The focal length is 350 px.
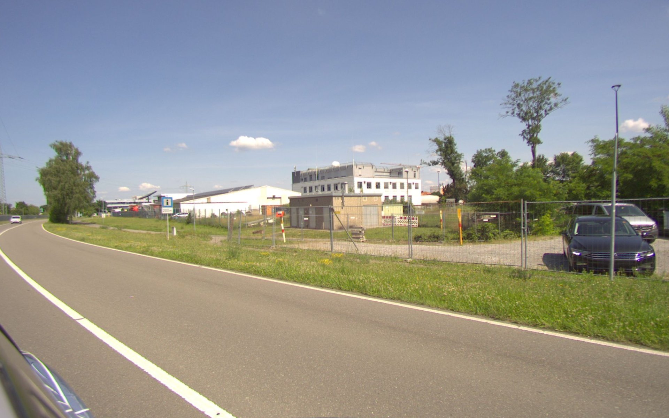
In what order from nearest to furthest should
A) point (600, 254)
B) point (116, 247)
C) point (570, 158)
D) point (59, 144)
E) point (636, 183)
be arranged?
point (600, 254)
point (116, 247)
point (636, 183)
point (570, 158)
point (59, 144)

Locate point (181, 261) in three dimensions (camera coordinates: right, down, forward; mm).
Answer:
(-4681, 1658, 10972)

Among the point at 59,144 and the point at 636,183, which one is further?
the point at 59,144

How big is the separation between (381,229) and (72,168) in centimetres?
6324

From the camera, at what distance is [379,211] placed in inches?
1399

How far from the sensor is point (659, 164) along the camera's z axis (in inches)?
766

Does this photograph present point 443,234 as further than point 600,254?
Yes

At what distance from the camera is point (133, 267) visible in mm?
10080

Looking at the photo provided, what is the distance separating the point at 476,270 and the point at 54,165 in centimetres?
7775

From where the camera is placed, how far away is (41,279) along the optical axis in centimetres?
822

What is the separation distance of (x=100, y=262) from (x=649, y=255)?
15698 millimetres

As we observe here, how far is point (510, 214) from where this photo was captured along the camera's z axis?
24.1 m

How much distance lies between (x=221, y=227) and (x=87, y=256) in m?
28.0

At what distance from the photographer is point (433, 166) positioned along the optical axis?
79.6 metres

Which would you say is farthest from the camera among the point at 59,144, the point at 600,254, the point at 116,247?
the point at 59,144

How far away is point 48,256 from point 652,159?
30874 mm

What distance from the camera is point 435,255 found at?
42.5ft

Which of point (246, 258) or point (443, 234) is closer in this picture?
point (246, 258)

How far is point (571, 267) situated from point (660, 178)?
54.4 ft

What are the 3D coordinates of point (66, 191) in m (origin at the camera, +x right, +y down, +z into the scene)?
(-47.72, -2.81, 63.12)

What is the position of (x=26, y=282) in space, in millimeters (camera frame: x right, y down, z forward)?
(-6854, 1645, 7874)

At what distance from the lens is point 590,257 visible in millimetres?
8967

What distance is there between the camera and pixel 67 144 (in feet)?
215
